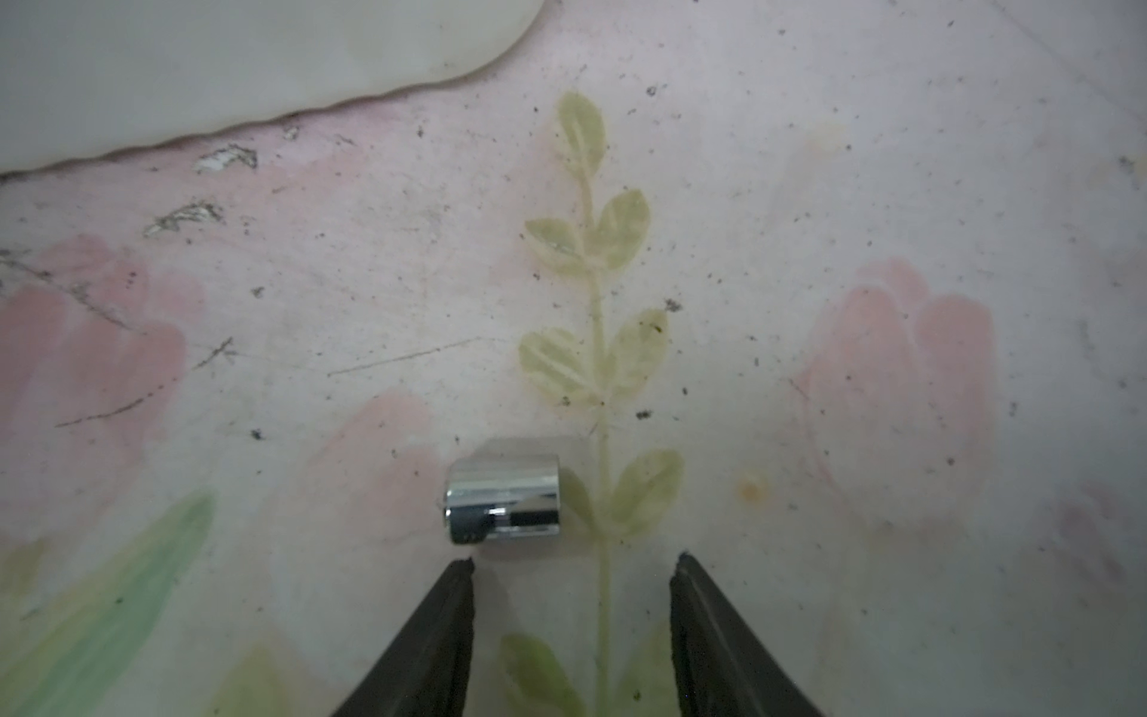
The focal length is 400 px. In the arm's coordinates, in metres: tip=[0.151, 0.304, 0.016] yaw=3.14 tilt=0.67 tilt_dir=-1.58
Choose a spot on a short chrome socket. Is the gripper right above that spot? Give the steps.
Short chrome socket: at (502, 499)
Spot straight below the gripper: (570, 574)
Gap right in the image ≈ -0.017 m
Gap up in the image ≈ 0.017 m
Image right, in the arm's axes = (cos(yaw), sin(yaw)) = (cos(3.14), sin(3.14)) = (-1.000, 0.002)
Image up, in the arm's axes = (-sin(yaw), cos(yaw)) = (-0.002, -1.000)
Move = gap right × image right + gap up × image up = -0.017 × (-1.000, 0.002) + 0.017 × (-0.002, -1.000) = (0.017, -0.017) m
Target = tip + move = (0.151, 0.304) + (0.017, -0.017) = (0.168, 0.287) m
Length of the move = √(0.017² + (-0.017)²) = 0.024 m
Lined up (within 0.02 m)? 0.024 ≥ 0.02, so no
